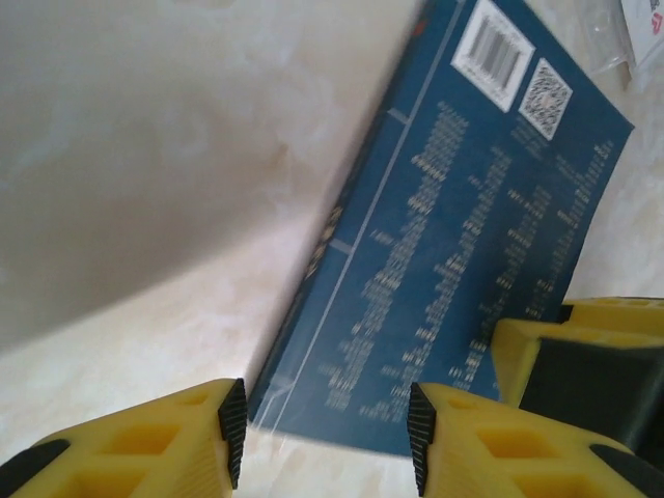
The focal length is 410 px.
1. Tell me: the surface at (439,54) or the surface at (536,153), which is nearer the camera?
the surface at (439,54)
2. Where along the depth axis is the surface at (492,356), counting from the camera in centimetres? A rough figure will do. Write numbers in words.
eighteen centimetres
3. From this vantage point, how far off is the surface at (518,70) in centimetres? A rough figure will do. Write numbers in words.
sixteen centimetres
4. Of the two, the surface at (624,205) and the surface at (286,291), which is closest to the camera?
the surface at (286,291)
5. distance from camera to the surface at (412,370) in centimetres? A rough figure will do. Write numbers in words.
sixteen centimetres
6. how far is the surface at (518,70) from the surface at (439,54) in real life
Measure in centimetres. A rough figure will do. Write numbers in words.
four centimetres
